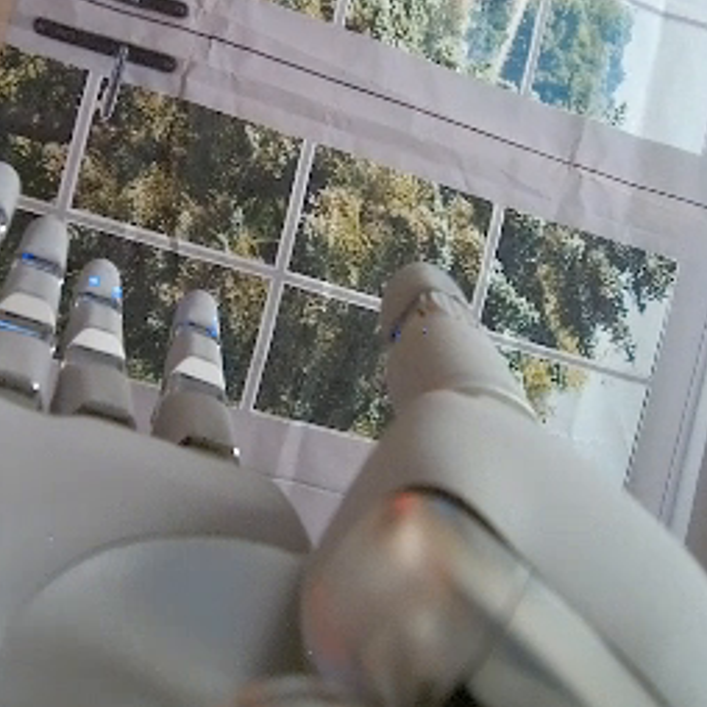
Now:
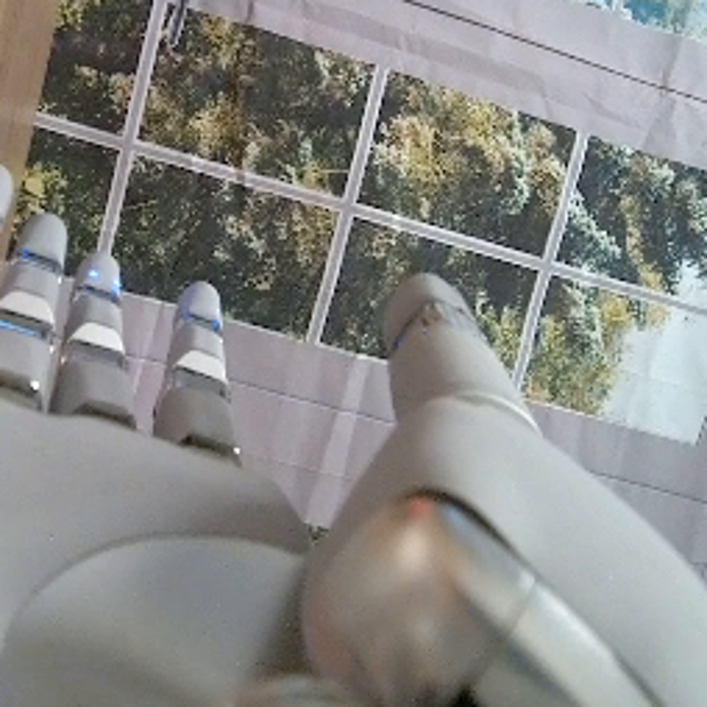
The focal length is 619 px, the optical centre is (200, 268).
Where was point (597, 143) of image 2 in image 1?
[512, 214]
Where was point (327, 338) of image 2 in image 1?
[260, 404]
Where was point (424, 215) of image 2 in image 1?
[353, 282]
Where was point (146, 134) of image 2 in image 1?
[79, 203]
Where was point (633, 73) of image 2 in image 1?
[542, 149]
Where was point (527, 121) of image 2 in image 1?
[447, 193]
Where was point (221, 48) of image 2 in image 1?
[154, 120]
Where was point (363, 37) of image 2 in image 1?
[290, 112]
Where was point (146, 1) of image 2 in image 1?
[80, 74]
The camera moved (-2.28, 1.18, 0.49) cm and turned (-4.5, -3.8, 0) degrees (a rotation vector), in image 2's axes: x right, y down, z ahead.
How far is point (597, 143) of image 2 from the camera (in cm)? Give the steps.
Same point in image 1: (512, 214)
Lens distortion: small, but non-square pixels can throw off triangulation
Estimated depth ≈ 56.6 cm
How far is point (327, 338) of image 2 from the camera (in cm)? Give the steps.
Same point in image 1: (260, 404)
Lens distortion: small, but non-square pixels can throw off triangulation
Estimated depth ≈ 55.9 cm
